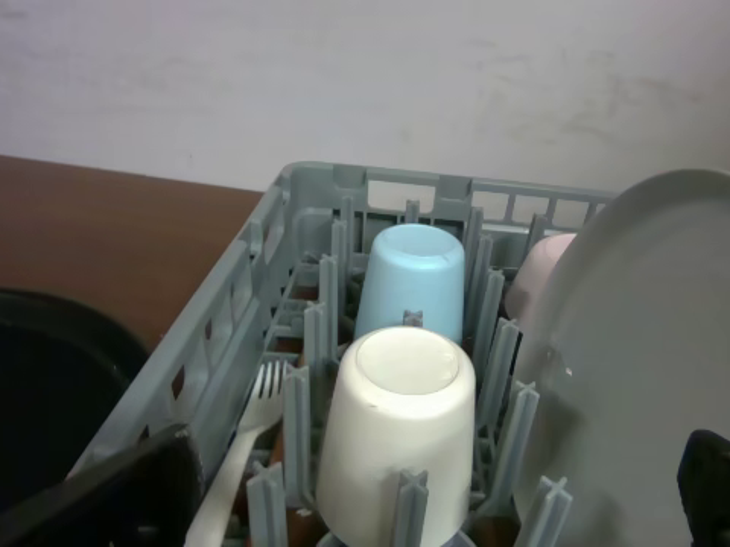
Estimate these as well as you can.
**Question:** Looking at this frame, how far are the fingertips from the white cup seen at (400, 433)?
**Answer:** around 99mm

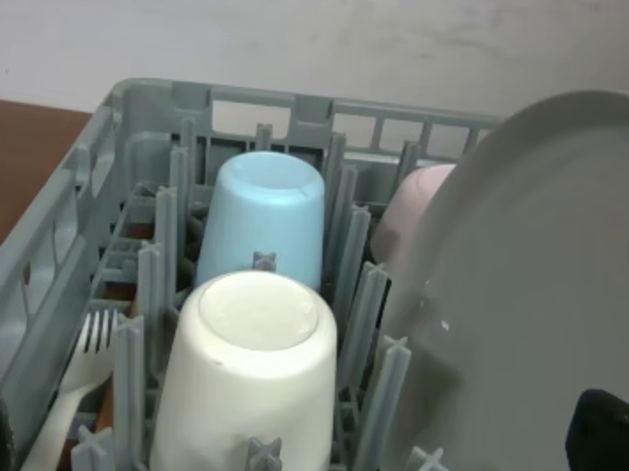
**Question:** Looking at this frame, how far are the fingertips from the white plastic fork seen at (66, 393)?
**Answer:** around 221mm

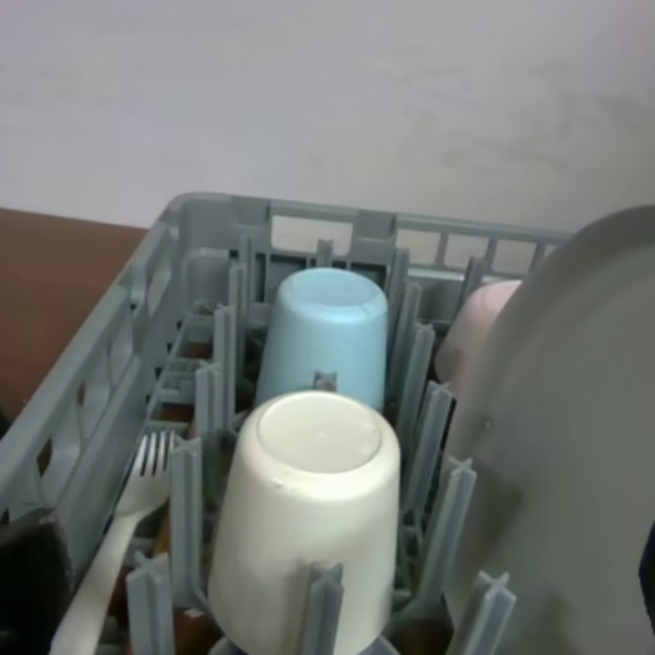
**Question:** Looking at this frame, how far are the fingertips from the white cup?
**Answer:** around 96mm

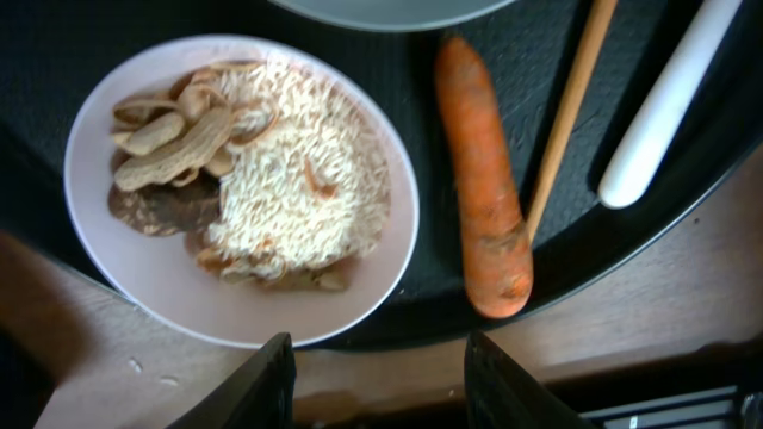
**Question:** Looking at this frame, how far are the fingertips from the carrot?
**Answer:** around 88mm

